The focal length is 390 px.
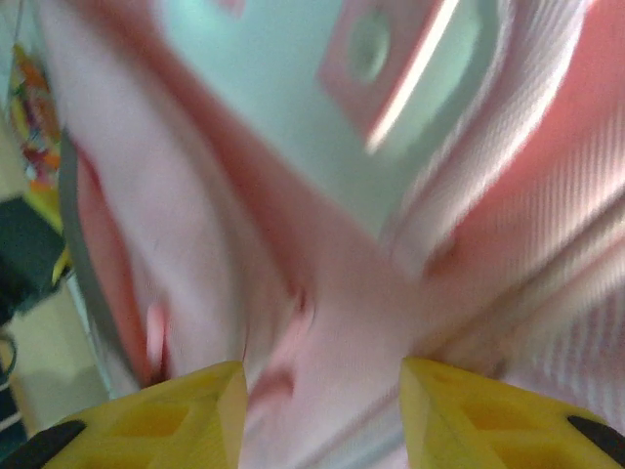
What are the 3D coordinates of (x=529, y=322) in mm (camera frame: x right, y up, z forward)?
(43, -17, 76)

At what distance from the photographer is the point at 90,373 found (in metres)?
0.711

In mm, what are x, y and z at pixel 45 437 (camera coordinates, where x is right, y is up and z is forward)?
(-42, -31, 60)

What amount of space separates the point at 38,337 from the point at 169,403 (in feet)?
2.531

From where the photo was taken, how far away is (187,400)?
72 millimetres

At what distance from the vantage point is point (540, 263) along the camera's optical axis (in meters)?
0.073

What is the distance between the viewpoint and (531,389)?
0.268ft

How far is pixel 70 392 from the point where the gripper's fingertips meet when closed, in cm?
77.4

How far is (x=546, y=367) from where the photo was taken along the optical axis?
0.076 meters

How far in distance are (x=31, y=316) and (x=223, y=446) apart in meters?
0.777

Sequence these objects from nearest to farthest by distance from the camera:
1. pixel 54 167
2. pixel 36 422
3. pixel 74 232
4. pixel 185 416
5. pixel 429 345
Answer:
1. pixel 185 416
2. pixel 429 345
3. pixel 74 232
4. pixel 54 167
5. pixel 36 422

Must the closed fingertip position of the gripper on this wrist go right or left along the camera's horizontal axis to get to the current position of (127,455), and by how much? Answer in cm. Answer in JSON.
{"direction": "left", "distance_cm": 3.1}

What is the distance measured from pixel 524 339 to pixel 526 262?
0.052 feet

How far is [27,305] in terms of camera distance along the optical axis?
0.776 ft

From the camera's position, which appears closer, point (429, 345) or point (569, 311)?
point (569, 311)

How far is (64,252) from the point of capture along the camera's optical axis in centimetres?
23.5

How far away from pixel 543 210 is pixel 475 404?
0.125 ft

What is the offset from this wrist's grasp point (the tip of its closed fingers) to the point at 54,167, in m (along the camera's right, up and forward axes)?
(-0.327, 0.124, 0.387)

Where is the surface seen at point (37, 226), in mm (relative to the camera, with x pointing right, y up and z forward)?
(-164, 7, 228)

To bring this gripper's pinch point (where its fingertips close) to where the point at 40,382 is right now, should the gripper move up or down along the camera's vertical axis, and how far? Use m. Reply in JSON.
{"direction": "down", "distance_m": 0.215}

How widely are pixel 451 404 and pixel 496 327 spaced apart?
22 millimetres

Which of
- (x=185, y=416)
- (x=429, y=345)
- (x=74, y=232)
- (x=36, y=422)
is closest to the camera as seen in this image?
(x=185, y=416)

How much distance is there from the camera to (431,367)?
0.082 metres

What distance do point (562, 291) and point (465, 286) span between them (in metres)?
0.018

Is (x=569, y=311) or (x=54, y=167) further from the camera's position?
(x=54, y=167)

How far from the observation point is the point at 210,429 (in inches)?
2.64

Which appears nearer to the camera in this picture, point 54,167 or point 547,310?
point 547,310
